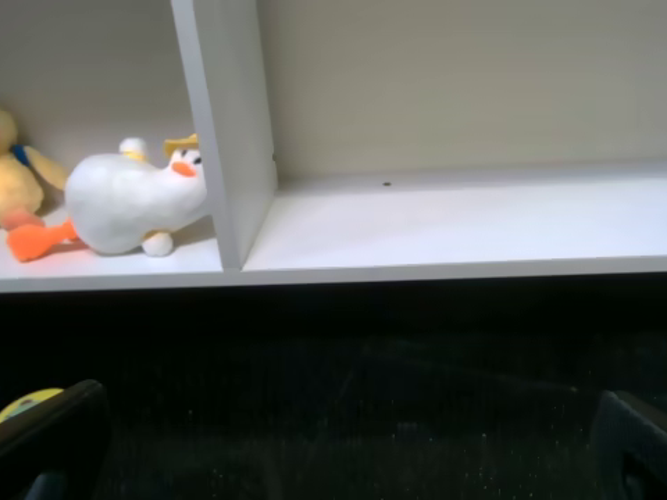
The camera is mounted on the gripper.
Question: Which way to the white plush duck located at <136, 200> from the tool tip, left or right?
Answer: left

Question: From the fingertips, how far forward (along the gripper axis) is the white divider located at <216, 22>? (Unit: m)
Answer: 0.245 m

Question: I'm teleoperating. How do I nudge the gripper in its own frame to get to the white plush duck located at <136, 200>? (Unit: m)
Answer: left 0.143 m, then down 0.048 m, then forward 0.233 m

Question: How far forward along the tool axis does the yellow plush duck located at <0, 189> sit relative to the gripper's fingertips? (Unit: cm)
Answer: 30.9 cm

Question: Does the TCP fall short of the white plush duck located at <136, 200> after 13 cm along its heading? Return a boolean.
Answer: true

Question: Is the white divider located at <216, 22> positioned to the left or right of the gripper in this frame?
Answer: left

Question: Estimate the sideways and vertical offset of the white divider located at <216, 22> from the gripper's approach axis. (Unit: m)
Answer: left 0.075 m, then up 0.067 m

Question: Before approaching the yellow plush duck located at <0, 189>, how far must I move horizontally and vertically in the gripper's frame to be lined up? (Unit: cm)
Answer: left 30.1 cm, then down 6.8 cm

